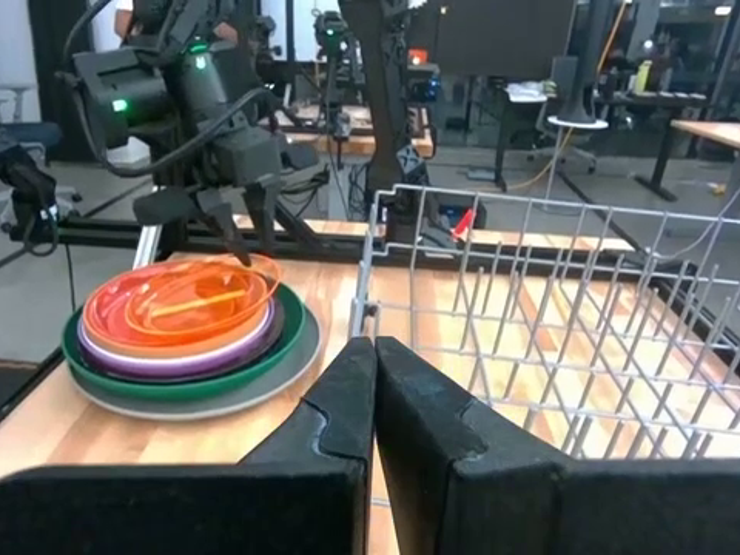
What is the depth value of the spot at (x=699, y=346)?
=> About 59.3 cm from the camera.
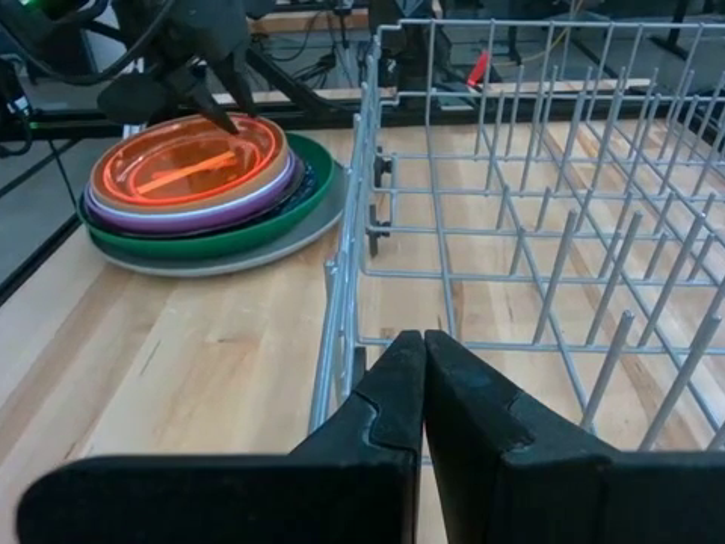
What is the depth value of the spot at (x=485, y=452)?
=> About 6.2 cm from the camera.
